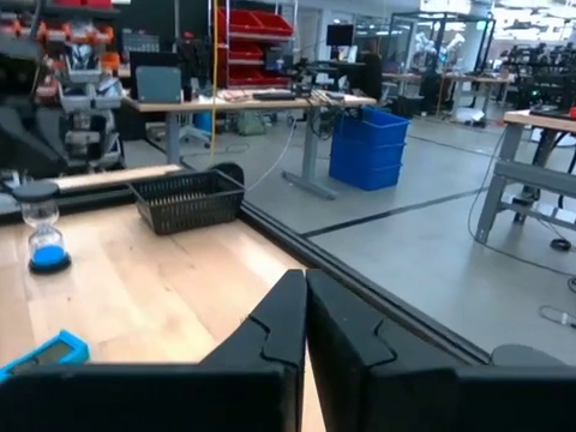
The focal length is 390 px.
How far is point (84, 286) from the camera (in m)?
0.43
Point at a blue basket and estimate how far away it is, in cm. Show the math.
Pixel: (379, 130)
Endpoints: (342, 119), (404, 136)
Size in pixels = sqrt((404 - 342)^2 + (136 - 119)^2) = 64 px
Real size ≈ 53.9 cm
Distance from the camera = focal length * real size / size in pixels = 390 * 53.9 / 64 = 328.5 cm
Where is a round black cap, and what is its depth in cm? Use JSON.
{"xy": [33, 192], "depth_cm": 41.7}
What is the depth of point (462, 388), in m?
0.04
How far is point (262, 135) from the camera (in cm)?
470.3
